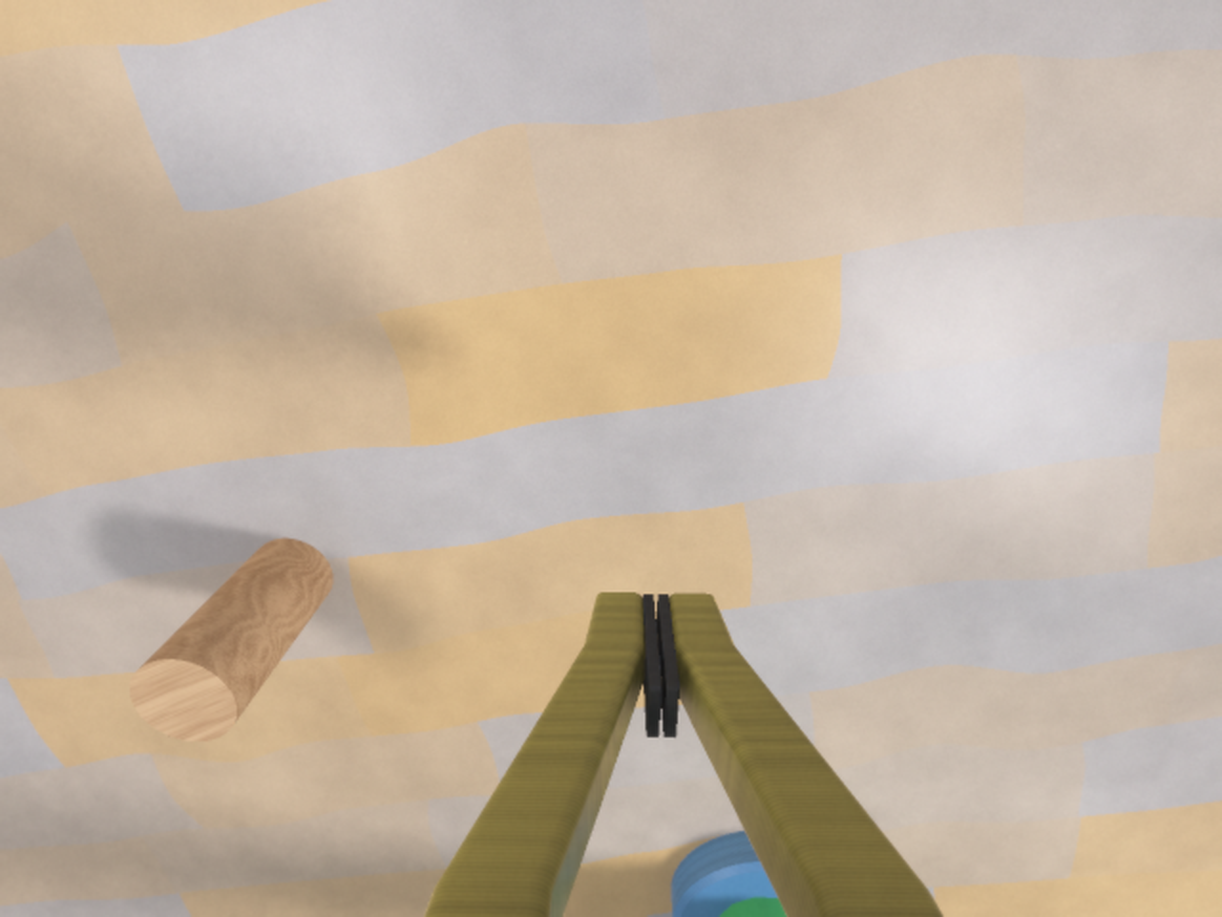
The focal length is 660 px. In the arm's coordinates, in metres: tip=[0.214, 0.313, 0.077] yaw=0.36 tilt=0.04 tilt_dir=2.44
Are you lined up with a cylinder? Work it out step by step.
Cylinder: at (231, 642)
Going straight down, the gripper lands at: (642, 423)
Gap right in the picture ~ -0.136 m
Gap up in the picture ~ -0.059 m
Picture right, in the arm's axes = (cos(yaw), sin(yaw)) = (cos(0.36), sin(0.36)) = (0.936, 0.352)
Picture up, in the arm's axes = (-sin(yaw), cos(yaw)) = (-0.352, 0.936)
Move = gap right * picture right + gap up * picture up = -0.136 * (0.936, 0.352) + (-0.059) * (-0.352, 0.936) = (-0.107, -0.103) m
Target = tip + move = (0.214, 0.313) + (-0.107, -0.103) = (0.107, 0.210) m
Distance to move = sqrt((-0.107)**2 + (-0.103)**2) = 0.149 m
Lined up (within 0.02 m)? 0.149 >= 0.02, so no
